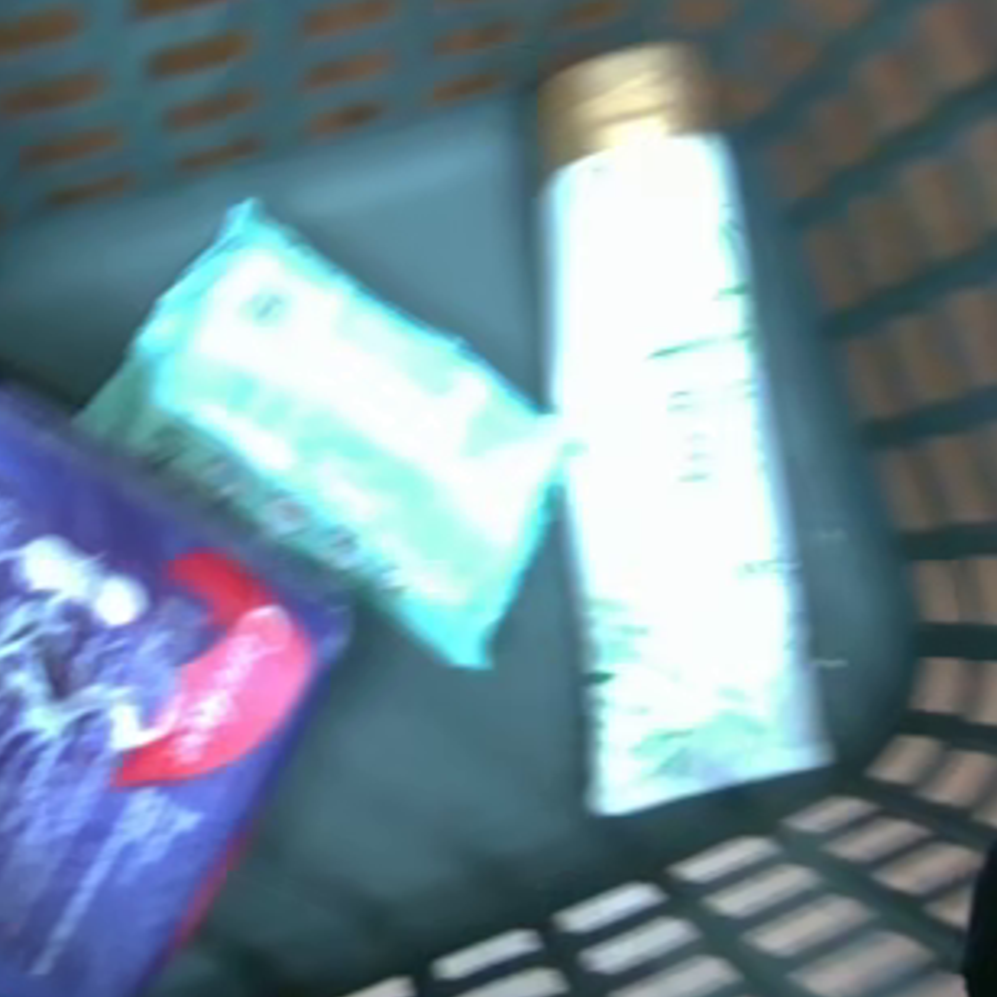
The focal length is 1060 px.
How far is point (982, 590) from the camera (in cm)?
28.9
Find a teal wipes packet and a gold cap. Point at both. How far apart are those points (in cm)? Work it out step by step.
Teal wipes packet: at (309, 409), depth ≈ 29.1 cm
Gold cap: at (632, 95), depth ≈ 29.0 cm
Offset across the image ≈ 12.5 cm
Depth offset = 29.1 - 29.0 = 0.1 cm
Straight-line distance = √(offset across the image² + depth offset²) = √(12.5² + 0.1²) = 12.5 cm
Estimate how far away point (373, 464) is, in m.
0.29
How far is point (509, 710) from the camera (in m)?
0.31
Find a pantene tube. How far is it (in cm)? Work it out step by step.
Position in the image: (687, 571)
Opposite edges: (594, 61), (711, 786)
Apparent span = √((711 - 594)² + (786 - 61)²) = 734 px
Actual span ≈ 20.9 cm
Depth = focal length · actual span / apparent span = 1060 · 20.9 / 734 = 30.2 cm
